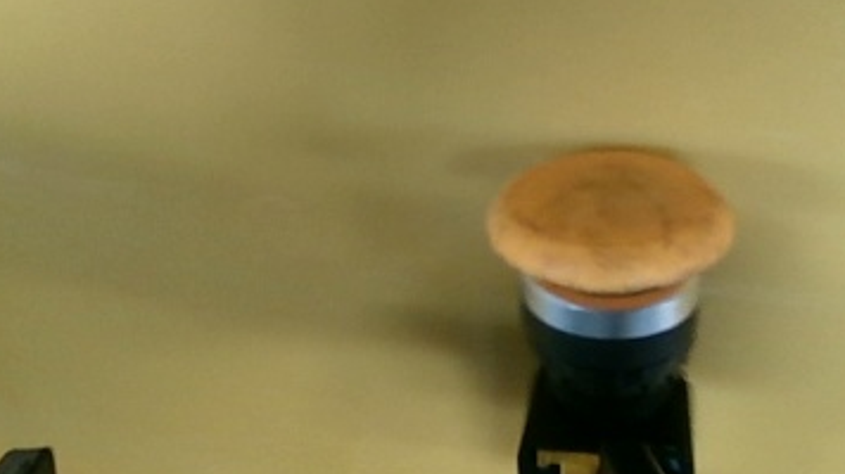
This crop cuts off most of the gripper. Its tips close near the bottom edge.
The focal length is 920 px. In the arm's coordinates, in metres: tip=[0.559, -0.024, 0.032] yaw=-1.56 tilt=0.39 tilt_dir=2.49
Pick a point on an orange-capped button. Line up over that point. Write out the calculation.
Orange-capped button: at (608, 266)
Where the gripper would land: (376, 345)
Offset right in the image ≈ 0.045 m
Offset up in the image ≈ 0.047 m
Image right, in the arm's axes = (cos(yaw), sin(yaw)) = (cos(-1.56), sin(-1.56)) = (0.011, -1.000)
Image up, in the arm's axes = (-sin(yaw), cos(yaw)) = (1.000, 0.011)
Move = offset right × image right + offset up × image up = 0.045 × (0.011, -1.000) + 0.047 × (1.000, 0.011) = (0.047, -0.044) m
Target = tip + move = (0.559, -0.024) + (0.047, -0.044) = (0.606, -0.068) m
Distance to move = √(0.047² + (-0.044)²) = 0.064 m
Already lined up (within 0.02 m)? 0.064 ≥ 0.02, so no
